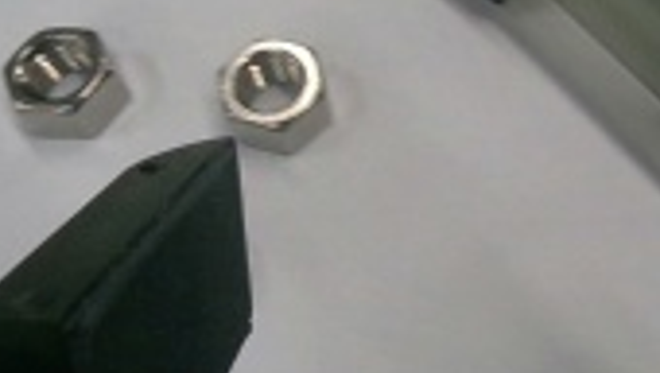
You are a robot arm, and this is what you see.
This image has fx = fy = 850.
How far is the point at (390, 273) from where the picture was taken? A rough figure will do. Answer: 17 cm.
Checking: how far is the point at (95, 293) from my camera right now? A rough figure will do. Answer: 7 cm.
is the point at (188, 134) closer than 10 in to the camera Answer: Yep.
